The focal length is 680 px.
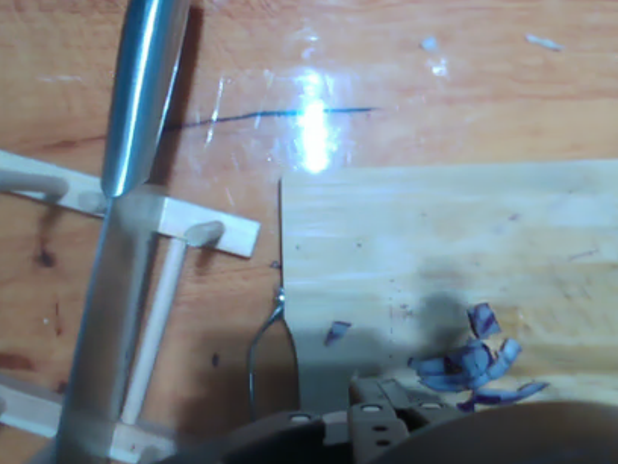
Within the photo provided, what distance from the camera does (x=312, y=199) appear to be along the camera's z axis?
0.358 m

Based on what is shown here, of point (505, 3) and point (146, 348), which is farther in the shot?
point (505, 3)

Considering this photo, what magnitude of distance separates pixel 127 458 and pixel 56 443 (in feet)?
0.290

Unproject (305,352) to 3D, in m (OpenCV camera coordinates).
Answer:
(-0.002, 0.063, 0.357)

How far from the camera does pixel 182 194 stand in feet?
1.220

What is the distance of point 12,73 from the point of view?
1.203 ft

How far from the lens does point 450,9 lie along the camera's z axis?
37.9 centimetres

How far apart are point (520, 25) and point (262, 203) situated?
169mm

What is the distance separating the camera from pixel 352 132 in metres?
0.376

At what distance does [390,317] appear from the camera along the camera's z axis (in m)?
0.359

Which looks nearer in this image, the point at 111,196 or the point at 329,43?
the point at 111,196

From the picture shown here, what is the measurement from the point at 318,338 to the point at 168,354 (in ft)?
0.276

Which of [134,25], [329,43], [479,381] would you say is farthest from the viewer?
[329,43]

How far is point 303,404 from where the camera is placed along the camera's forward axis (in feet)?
1.171

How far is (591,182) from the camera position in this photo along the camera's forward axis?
1.197 feet

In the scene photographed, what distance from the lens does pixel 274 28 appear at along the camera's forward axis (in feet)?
1.229

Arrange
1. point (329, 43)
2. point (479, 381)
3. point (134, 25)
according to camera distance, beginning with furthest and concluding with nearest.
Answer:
1. point (329, 43)
2. point (479, 381)
3. point (134, 25)

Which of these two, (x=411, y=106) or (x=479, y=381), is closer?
(x=479, y=381)

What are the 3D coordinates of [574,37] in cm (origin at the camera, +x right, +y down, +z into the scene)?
(14.2, -10.5, 38.3)

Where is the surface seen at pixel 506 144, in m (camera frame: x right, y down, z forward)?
(0.106, -0.047, 0.381)

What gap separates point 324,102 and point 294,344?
0.133 m

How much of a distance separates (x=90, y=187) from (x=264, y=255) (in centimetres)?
9.9

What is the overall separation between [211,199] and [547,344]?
0.630 feet
